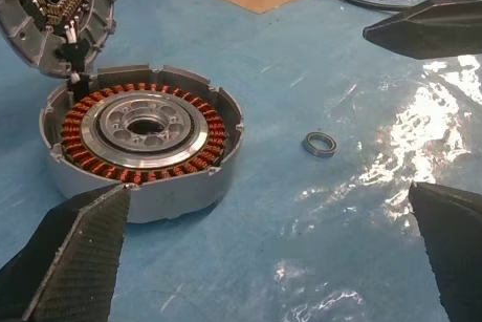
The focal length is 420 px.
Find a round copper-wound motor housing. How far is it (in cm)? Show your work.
Position in the image: (158, 131)
Endpoints: (46, 144), (239, 144)
Size in pixels = 239 - 46 = 193 px
Actual size ≈ 8.6 cm
Distance from the camera = focal length * actual size / size in pixels = 420 * 8.6 / 193 = 18.7 cm
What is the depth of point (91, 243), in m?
0.08
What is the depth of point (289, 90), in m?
0.29
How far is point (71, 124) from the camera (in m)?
0.19
